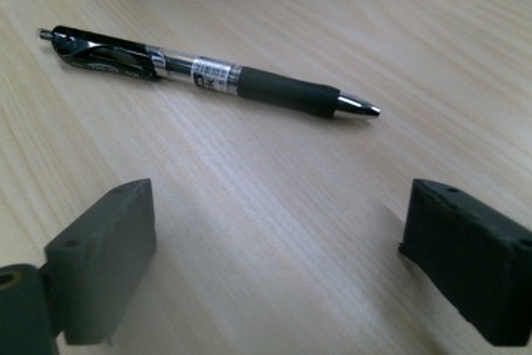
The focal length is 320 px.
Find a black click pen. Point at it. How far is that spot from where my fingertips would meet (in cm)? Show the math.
Where the fingertips would meet: pixel (277, 196), depth ~ 11.2 cm
Black click pen: pixel (206, 71), depth ~ 13.0 cm
Forward = object depth - fingertip depth = 13.0 - 11.2 = 1.8 cm
Right of the fingertips ~ -2.8 cm
Down from the fingertips ~ -4.9 cm
Distance = sqrt(forward**2 + right**2 + down**2) = sqrt(1.8**2 + (-2.8)**2 + (-4.9)**2) = 5.9 cm
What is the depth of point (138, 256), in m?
0.08
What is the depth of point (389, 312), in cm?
9.5
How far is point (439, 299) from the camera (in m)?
0.10
